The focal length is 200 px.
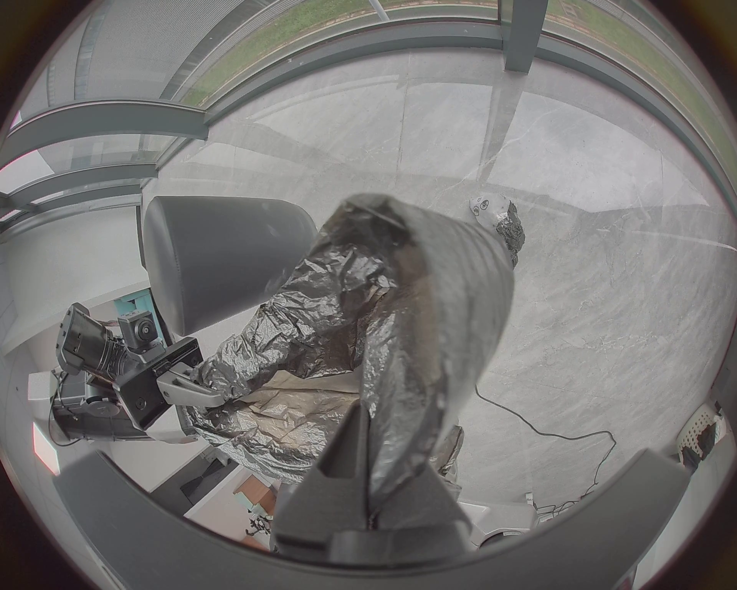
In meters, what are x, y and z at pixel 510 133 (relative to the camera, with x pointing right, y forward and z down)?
(0.347, 0.330, -0.393)

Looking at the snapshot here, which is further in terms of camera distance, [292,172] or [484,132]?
[292,172]

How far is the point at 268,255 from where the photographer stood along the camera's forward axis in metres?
0.464

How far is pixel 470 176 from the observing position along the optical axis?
1.330 ft

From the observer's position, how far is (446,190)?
441 millimetres

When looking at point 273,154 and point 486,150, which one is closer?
point 486,150

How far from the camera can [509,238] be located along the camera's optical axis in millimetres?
358

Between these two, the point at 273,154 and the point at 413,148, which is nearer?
the point at 413,148

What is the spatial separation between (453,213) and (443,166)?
123 mm

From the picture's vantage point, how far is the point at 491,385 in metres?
0.544

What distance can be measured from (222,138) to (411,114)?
993mm

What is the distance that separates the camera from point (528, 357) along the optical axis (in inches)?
18.67

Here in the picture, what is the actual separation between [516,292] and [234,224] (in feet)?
2.299

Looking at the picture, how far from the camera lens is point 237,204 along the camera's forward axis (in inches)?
15.22

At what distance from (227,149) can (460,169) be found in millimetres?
1067

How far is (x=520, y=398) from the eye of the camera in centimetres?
50.9

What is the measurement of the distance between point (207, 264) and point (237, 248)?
77mm

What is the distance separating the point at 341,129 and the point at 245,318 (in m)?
0.926

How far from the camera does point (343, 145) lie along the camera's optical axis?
0.520 metres

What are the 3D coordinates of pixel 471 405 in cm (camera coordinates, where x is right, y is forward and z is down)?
(35.9, 58.6, 37.8)

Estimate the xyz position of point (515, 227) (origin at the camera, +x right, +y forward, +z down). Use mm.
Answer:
(313, 348, -144)
